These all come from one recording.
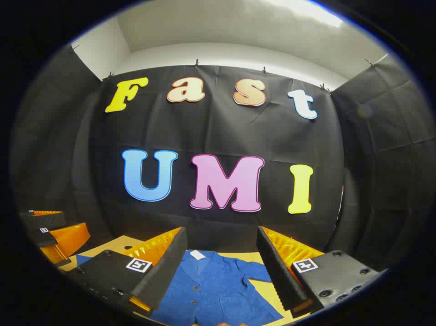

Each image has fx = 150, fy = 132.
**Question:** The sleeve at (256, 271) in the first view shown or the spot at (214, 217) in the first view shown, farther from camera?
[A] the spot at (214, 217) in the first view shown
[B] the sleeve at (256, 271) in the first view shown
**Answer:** A

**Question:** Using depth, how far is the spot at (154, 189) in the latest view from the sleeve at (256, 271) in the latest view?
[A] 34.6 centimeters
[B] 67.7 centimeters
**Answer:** B

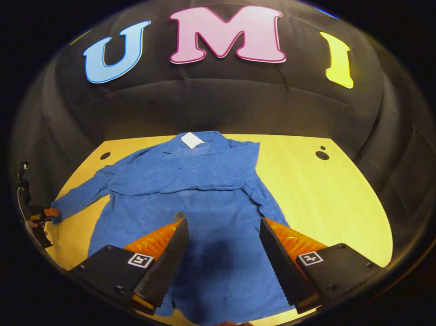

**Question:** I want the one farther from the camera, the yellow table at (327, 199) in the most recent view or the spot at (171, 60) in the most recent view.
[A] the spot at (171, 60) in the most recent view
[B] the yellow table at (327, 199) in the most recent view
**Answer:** A

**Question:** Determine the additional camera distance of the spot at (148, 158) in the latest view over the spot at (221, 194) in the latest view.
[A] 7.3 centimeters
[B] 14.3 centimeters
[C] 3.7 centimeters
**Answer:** B

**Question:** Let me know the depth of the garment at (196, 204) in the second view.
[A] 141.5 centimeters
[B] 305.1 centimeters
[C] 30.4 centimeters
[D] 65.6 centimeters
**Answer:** C

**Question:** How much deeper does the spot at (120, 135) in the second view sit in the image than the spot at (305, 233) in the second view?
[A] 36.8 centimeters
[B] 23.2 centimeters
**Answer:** A

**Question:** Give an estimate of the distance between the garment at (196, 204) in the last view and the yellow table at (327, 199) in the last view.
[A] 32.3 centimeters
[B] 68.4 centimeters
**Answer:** A

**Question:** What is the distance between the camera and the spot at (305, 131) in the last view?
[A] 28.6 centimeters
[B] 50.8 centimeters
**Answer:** B

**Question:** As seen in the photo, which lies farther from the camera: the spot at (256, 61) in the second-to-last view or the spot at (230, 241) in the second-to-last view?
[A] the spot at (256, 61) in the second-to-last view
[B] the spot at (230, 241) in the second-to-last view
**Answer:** A

